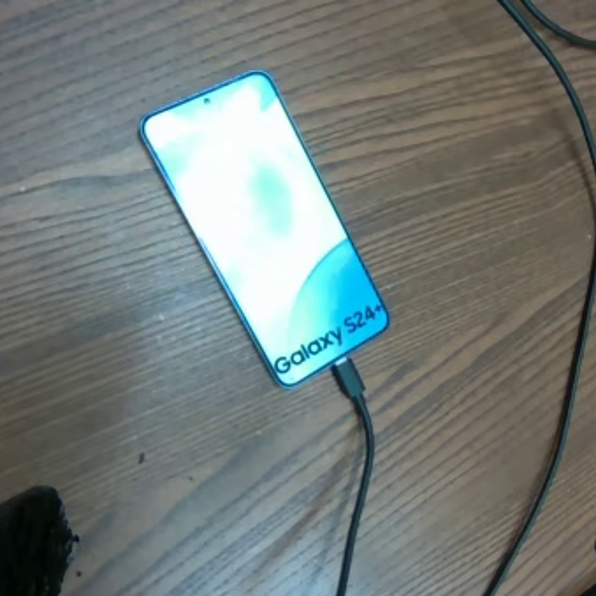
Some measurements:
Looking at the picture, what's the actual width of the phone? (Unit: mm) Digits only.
72

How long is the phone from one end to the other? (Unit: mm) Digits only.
157

